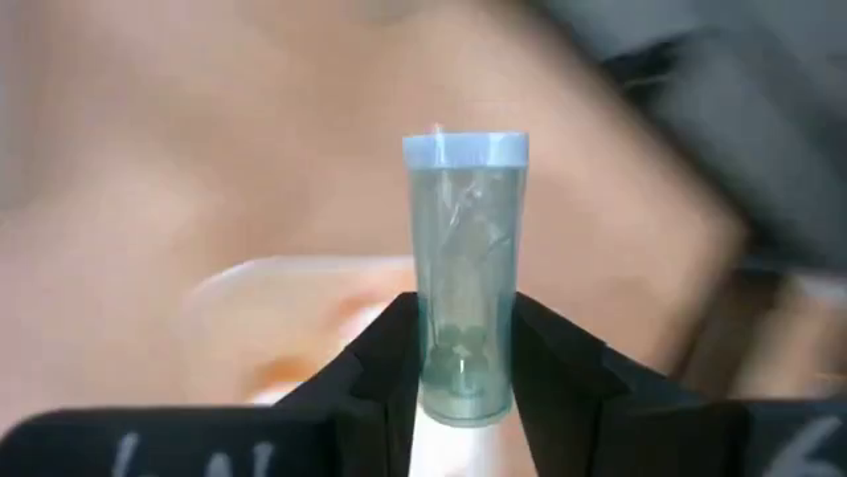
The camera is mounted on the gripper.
How long is it, the white cap at x=442, y=150? 2.4 centimetres
Give the 3D distance separating the white cap at x=442, y=150 and the pale teal bottle at x=466, y=166. 0.6 centimetres
Give me the range from the camera to the pale teal bottle at x=466, y=166. 8.1 centimetres
Depth to the white cap at x=442, y=150, please. 8.2 centimetres
